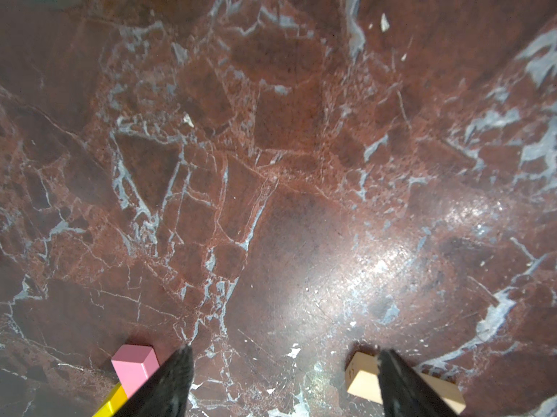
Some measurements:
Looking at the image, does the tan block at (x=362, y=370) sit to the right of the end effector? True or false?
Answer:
True
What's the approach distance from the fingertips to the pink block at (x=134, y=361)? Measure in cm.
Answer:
~6.8cm
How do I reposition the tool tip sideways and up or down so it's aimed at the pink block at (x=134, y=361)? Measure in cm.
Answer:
12.6cm to the left; 10.2cm down
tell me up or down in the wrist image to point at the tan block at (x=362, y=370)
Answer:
Down
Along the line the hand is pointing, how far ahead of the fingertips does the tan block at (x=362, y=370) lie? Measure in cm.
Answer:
~4.6cm
